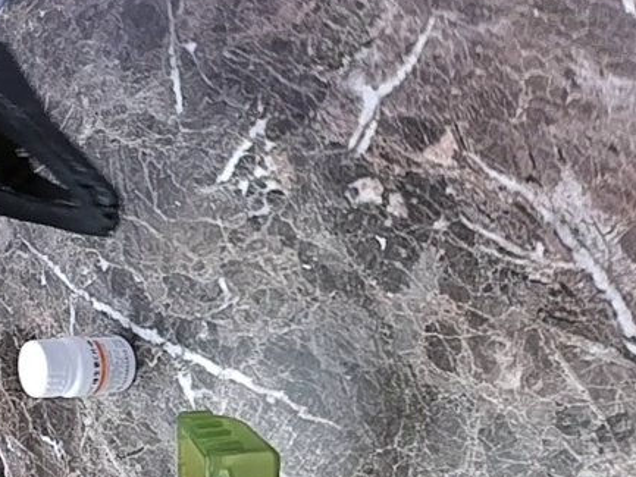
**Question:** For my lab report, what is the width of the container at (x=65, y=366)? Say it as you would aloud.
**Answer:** three centimetres

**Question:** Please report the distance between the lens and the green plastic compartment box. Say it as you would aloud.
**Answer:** ten centimetres

